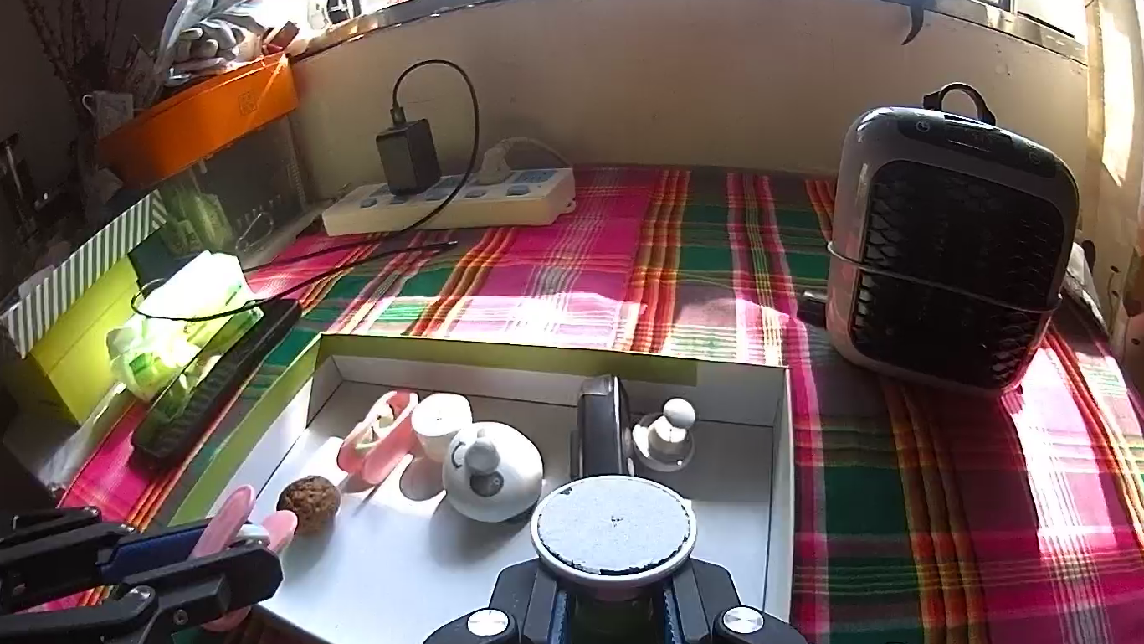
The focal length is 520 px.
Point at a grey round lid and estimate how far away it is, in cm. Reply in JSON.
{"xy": [599, 532], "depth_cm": 10.0}
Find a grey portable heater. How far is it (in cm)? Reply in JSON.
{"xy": [952, 214], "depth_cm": 16.9}
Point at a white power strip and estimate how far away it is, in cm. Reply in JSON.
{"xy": [534, 195], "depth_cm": 39.3}
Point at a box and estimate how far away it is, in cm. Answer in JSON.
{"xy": [399, 565], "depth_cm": 18.6}
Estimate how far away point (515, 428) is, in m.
0.235
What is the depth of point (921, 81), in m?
0.356
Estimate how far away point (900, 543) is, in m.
0.173
